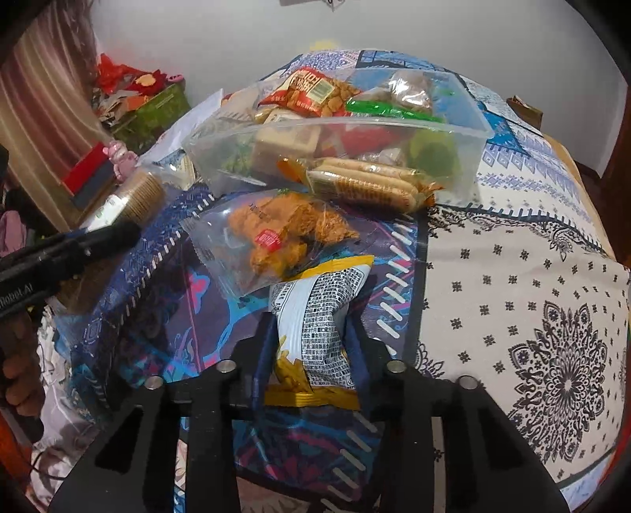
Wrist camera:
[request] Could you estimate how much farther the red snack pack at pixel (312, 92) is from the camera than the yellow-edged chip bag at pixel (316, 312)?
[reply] About 93 millimetres
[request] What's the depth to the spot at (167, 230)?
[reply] About 228 millimetres
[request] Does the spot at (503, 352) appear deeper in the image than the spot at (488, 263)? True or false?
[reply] False
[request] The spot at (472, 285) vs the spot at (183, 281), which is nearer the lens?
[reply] The spot at (472, 285)
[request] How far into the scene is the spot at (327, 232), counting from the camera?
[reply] About 145 millimetres
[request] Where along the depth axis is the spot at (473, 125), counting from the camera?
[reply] About 131 millimetres
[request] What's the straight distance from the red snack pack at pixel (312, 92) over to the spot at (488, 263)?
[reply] About 214 millimetres
